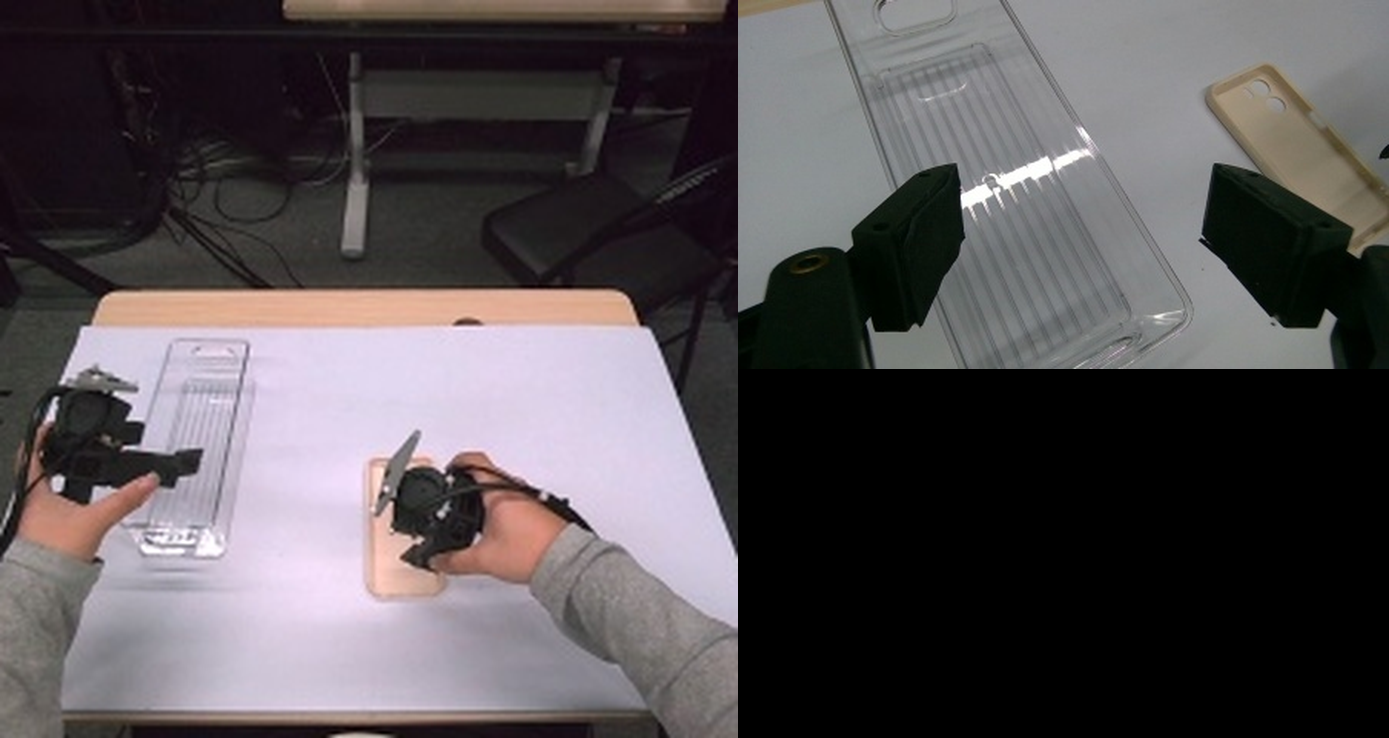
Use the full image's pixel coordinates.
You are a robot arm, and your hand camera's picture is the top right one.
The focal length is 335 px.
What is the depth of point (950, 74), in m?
0.268
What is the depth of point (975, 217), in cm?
22.6
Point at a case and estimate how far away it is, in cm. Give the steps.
Location: (1293, 154)
Endpoints: (1229, 78), (1380, 238)
Size in the image = √((1380 - 1229)² + (238 - 78)²) = 220 px
Actual size ≈ 17.4 cm
Depth = focal length · actual size / size in the image = 335 · 17.4 / 220 = 26.5 cm
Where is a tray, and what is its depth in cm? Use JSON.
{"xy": [1031, 254], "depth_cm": 22.2}
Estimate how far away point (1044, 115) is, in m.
0.265
